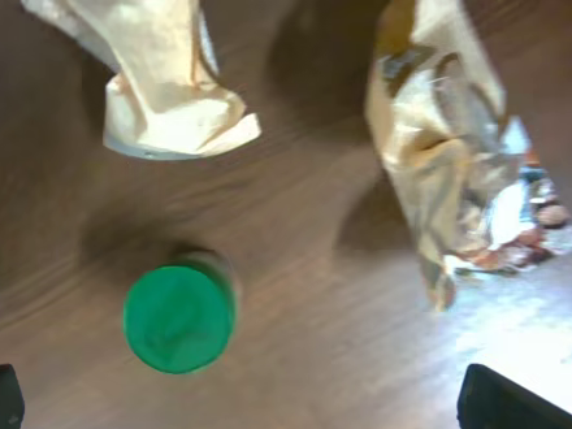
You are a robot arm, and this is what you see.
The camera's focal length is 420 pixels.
To grasp the green cap, the gripper must open about 6.5 cm.
The image puts the green cap at a depth of 24.4 cm.
